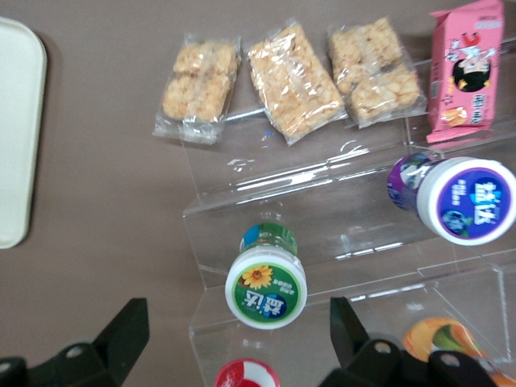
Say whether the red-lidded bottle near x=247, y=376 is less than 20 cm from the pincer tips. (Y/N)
Y
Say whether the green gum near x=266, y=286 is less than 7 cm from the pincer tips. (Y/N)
Y
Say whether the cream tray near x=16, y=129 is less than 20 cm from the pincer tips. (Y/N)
N
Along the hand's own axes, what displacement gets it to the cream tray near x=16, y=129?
left by 28.1 cm / up by 10.2 cm / forward by 22.2 cm
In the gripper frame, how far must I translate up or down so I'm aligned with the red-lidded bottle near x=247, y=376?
down by 8.5 cm
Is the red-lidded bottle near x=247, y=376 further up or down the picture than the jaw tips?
down
